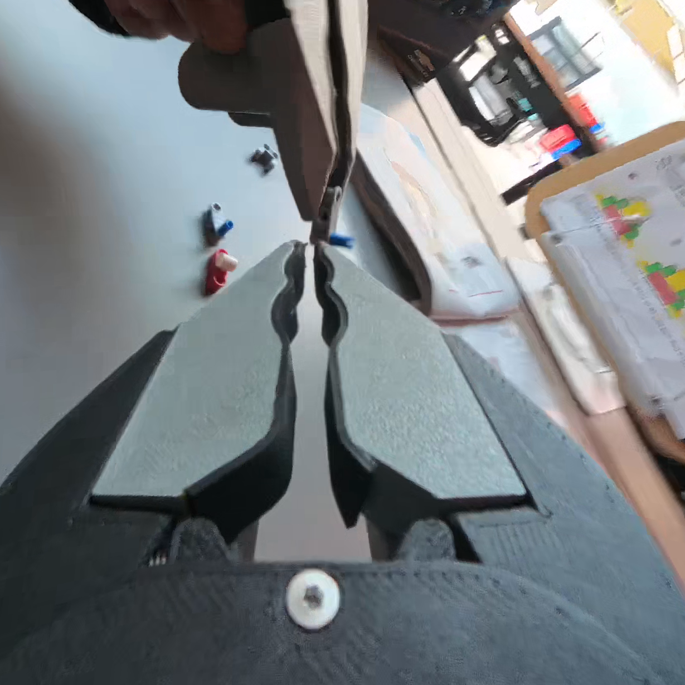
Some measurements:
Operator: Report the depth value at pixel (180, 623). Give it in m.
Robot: about 0.051 m
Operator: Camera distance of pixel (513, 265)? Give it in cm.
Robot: about 61.0 cm
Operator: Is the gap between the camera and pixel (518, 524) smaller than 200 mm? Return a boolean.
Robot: true
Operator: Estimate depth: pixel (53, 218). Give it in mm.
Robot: about 170 mm
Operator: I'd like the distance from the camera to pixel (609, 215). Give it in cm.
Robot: about 51.5 cm
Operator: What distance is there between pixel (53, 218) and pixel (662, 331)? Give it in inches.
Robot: about 21.8 in
